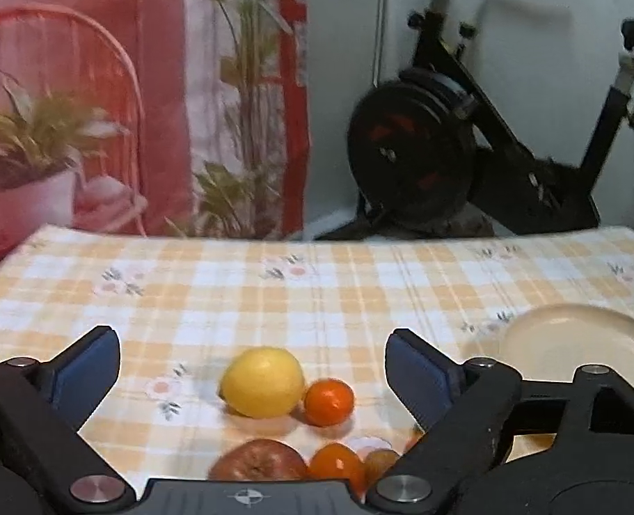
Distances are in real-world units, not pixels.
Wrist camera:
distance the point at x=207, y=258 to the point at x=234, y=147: 47.5 centimetres
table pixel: x=330, y=284
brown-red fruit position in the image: x=259, y=461
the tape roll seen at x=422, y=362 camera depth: Not in the image
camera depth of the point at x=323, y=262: 61.9 centimetres
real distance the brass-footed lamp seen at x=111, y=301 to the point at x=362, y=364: Not in this picture
